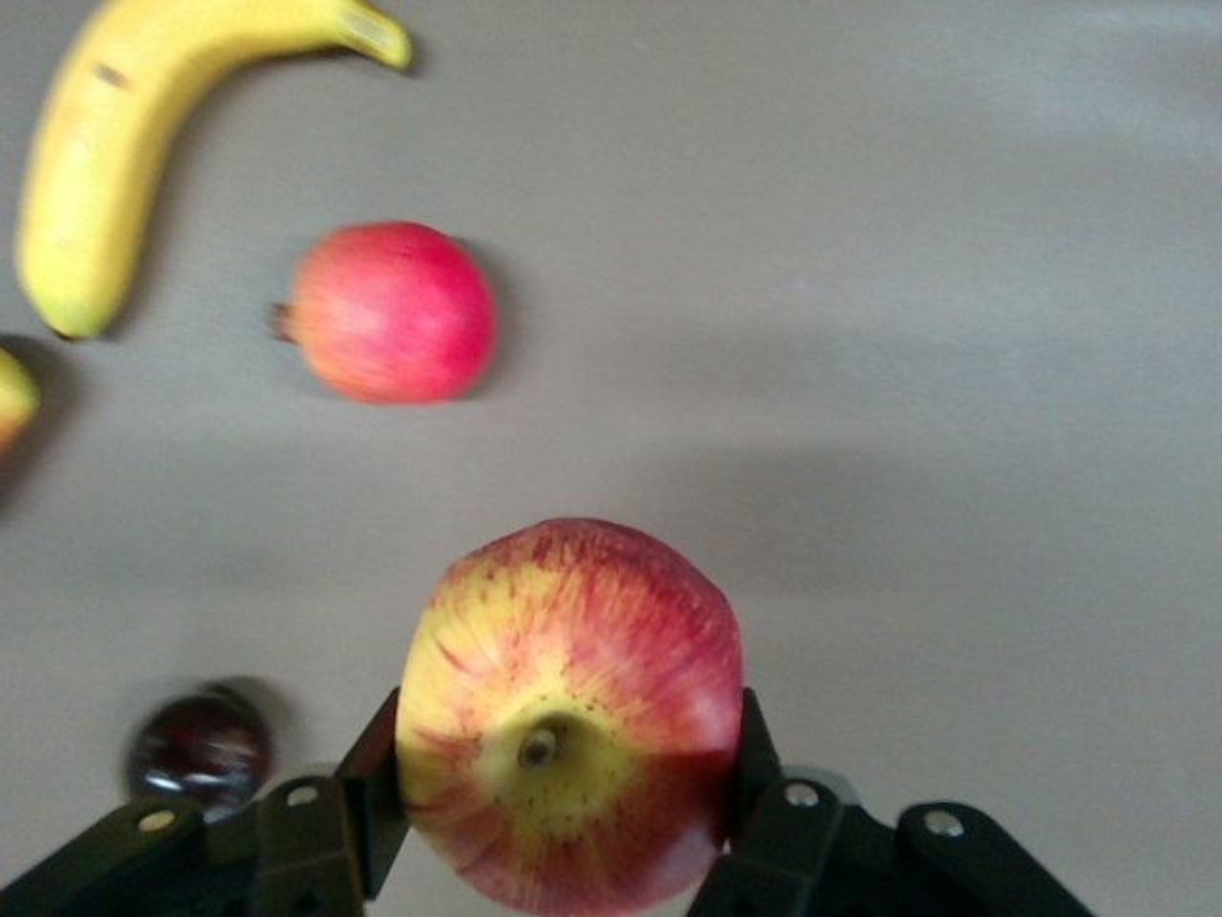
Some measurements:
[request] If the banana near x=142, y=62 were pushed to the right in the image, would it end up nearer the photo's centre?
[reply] Yes
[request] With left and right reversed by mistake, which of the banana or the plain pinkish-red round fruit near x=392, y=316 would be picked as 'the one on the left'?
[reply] The plain pinkish-red round fruit
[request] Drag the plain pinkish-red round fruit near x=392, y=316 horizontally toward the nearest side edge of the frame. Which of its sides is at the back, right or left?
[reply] Right
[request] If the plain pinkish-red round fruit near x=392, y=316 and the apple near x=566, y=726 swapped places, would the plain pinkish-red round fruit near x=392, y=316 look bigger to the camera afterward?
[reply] Yes
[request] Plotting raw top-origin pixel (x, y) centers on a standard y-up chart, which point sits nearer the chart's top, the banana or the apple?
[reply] The apple
